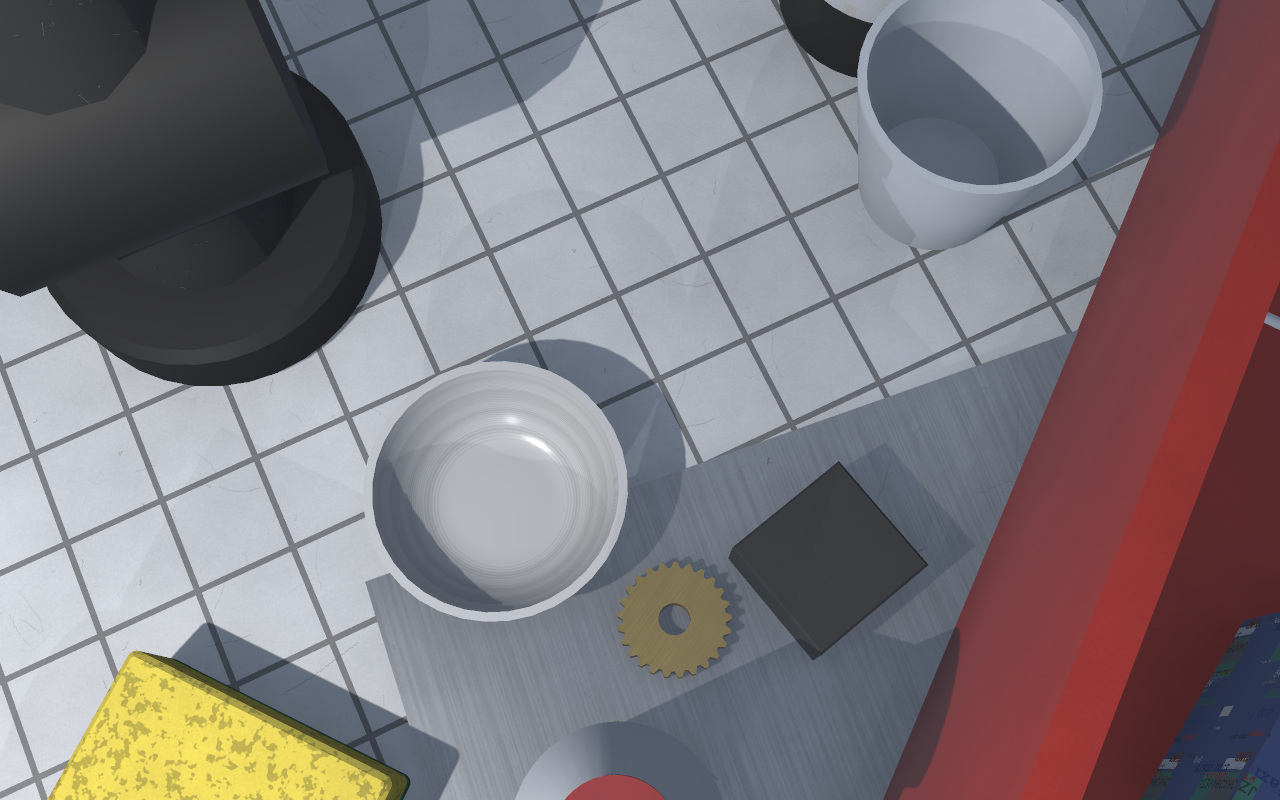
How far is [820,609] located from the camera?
0.444m

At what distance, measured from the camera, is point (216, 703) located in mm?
429

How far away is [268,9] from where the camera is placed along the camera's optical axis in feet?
1.748

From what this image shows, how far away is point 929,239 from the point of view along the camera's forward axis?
0.491 meters

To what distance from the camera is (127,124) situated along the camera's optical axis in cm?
36.2

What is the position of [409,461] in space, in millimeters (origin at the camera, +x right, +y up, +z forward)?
(-78, -21, 470)

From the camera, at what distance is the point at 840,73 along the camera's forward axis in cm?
52.4

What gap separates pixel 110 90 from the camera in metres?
0.357

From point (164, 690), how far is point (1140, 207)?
0.364 m

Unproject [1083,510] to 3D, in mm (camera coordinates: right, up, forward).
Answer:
(115, -29, 358)

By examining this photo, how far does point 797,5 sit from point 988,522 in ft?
0.657

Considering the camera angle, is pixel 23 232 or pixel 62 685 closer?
pixel 23 232

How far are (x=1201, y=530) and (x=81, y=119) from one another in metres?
0.377

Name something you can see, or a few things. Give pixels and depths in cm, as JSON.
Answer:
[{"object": "gear", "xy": [692, 601], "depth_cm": 46.4}, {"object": "cup", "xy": [968, 112], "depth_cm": 50.6}]

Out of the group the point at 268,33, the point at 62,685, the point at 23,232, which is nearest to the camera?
the point at 23,232

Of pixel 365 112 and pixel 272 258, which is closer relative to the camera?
pixel 272 258

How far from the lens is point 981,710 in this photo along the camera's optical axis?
36.9 cm

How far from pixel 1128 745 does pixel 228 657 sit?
30.3 centimetres
